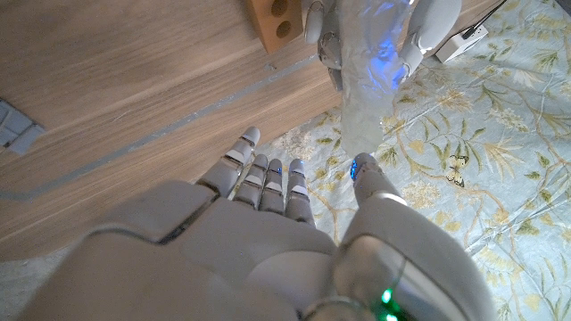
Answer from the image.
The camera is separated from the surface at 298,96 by 47.1 centimeters.
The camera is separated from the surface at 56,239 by 45.4 centimeters.
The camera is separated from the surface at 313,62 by 38.9 centimeters.
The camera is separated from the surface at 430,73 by 64.6 centimeters.
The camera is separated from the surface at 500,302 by 47.9 centimeters.
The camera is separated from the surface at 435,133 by 56.8 centimeters.
